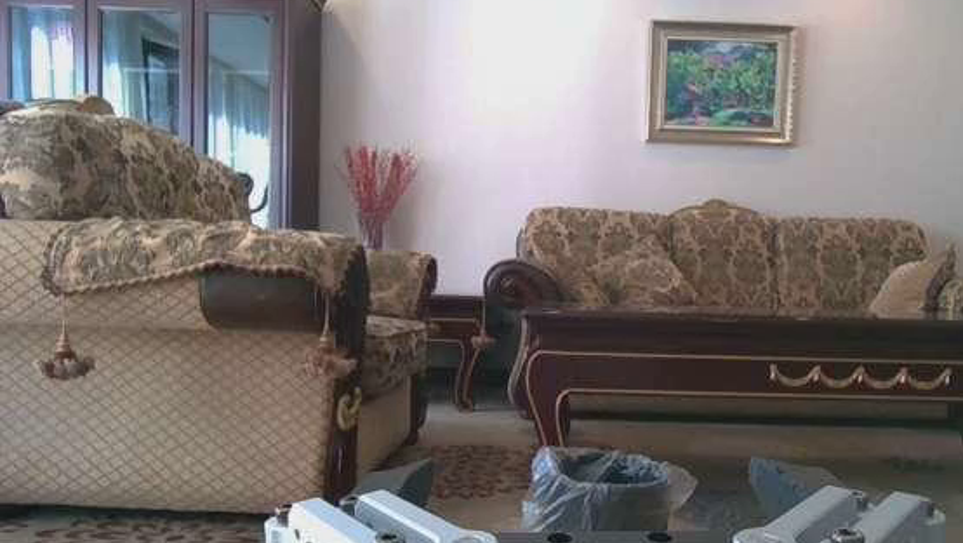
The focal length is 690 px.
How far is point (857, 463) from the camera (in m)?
2.193
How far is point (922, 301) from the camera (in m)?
2.860
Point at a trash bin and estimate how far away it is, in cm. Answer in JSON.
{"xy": [584, 488], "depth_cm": 104.9}
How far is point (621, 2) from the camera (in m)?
3.600
